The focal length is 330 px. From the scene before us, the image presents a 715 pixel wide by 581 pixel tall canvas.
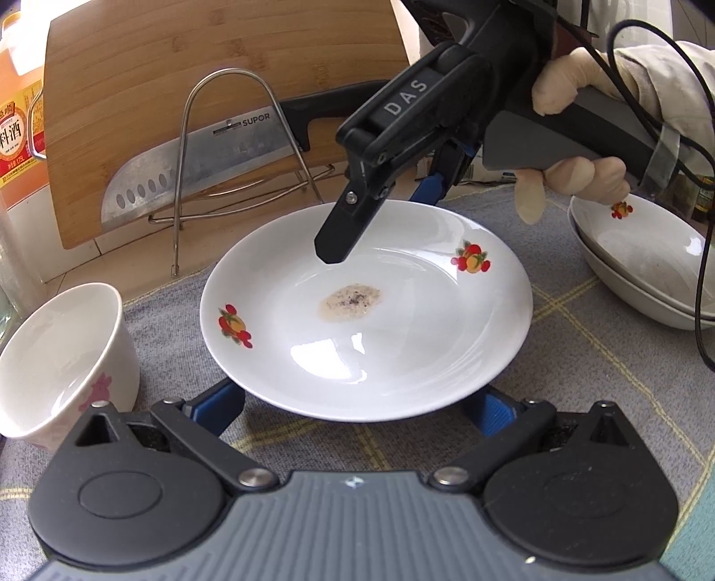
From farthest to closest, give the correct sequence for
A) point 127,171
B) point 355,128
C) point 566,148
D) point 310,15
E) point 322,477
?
point 310,15 > point 127,171 > point 566,148 > point 355,128 > point 322,477

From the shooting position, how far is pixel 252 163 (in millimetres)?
241

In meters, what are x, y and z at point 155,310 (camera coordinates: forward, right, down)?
(0.212, -0.144, 0.008)

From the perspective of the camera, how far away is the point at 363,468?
12.6 centimetres

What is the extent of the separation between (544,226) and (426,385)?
21.6 cm

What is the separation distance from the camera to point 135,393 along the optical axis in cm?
14.5

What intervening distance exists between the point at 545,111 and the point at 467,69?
5.0 cm

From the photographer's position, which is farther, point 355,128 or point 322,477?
point 355,128

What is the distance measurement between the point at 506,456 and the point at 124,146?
30.3 cm

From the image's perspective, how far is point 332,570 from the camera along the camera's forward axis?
0.04 meters

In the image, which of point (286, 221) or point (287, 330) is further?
point (286, 221)

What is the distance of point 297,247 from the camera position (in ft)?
0.75

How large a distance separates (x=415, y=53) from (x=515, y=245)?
0.29 metres

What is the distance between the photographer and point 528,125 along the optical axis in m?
0.13

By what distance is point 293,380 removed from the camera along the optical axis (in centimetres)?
15.0

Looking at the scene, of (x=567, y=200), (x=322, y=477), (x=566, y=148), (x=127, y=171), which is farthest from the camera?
(x=567, y=200)

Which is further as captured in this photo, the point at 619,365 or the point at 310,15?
the point at 310,15

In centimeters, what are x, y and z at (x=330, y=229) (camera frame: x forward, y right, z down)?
(15.2, -1.1, -3.3)

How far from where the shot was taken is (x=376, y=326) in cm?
18.2

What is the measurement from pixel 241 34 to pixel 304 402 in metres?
0.29

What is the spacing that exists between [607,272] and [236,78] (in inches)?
12.38

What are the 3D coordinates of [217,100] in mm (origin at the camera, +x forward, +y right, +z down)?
(216, -109, -159)

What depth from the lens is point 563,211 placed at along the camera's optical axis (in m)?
0.29
